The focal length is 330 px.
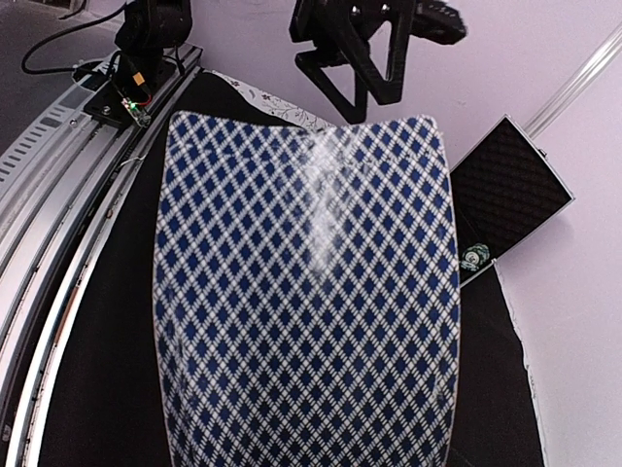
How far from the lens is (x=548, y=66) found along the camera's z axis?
548 mm

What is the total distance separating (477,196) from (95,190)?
63.5cm

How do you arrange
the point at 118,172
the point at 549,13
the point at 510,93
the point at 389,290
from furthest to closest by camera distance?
the point at 510,93 > the point at 549,13 > the point at 118,172 > the point at 389,290

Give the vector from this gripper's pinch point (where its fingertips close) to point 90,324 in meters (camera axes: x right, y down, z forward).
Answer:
(-0.173, 0.019, 0.116)

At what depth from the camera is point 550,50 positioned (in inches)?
20.37

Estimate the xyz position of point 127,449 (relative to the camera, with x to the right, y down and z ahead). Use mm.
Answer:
(-136, 160, 180)

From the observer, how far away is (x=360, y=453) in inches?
2.06

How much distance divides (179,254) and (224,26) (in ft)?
2.097

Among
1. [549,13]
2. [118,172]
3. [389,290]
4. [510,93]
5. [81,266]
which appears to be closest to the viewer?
[389,290]

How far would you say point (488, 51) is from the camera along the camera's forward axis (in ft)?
1.794

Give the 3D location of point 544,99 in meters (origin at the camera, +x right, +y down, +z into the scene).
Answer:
(0.555, -0.315, 0.614)

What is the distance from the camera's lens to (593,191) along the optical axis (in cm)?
50.0

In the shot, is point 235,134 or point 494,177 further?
point 494,177

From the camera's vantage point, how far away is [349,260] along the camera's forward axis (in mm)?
62

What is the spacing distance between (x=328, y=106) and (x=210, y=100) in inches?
11.41

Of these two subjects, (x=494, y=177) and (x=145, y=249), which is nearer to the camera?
(x=145, y=249)

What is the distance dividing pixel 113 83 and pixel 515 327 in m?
0.820

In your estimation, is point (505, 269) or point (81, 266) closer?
point (81, 266)

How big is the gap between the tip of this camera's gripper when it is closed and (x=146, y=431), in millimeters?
192

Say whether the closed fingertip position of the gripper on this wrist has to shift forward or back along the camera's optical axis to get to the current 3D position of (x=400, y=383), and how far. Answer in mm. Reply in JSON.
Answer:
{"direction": "back", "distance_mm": 38}

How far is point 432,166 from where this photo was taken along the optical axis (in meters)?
0.065

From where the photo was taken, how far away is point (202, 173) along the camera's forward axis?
62 millimetres

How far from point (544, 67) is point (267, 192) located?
0.803 m

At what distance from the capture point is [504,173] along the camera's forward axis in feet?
1.788

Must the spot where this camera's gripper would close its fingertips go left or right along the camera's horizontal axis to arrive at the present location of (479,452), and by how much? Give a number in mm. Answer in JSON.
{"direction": "right", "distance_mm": 223}

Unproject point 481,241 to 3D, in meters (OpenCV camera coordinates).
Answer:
(0.338, 0.021, 0.604)
